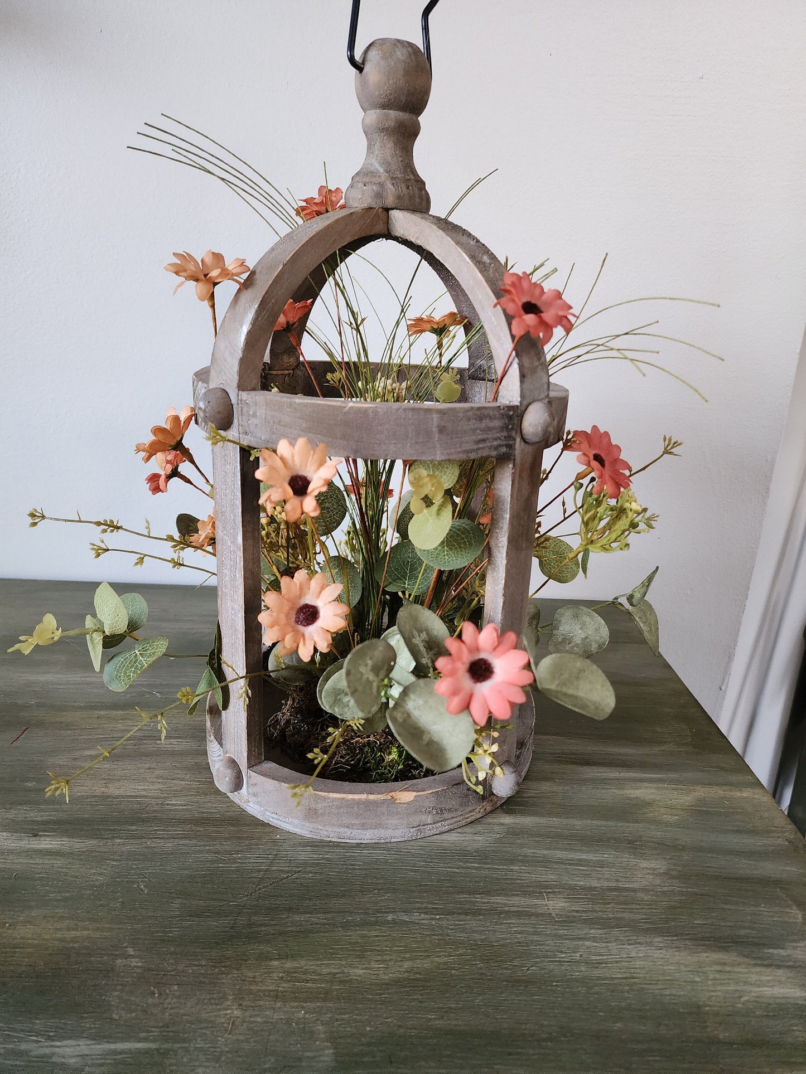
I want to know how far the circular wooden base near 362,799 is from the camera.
About 17.8 inches
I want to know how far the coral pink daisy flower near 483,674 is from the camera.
About 15.9 inches
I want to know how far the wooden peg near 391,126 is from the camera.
About 17.0 inches
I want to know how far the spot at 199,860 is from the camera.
About 17.4 inches
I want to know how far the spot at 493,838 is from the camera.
About 18.3 inches
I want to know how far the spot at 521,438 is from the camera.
About 16.2 inches
